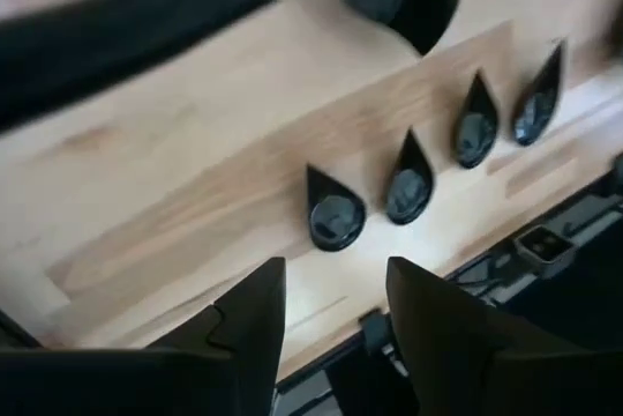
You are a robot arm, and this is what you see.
### Does the end effector have to travel left to line up with the teardrop dishes at <406, 187>?
No

### How far is the teardrop dishes at <406, 187> beyond where the jaws currently end, along the gripper axis in cm? Just the number.
19.3

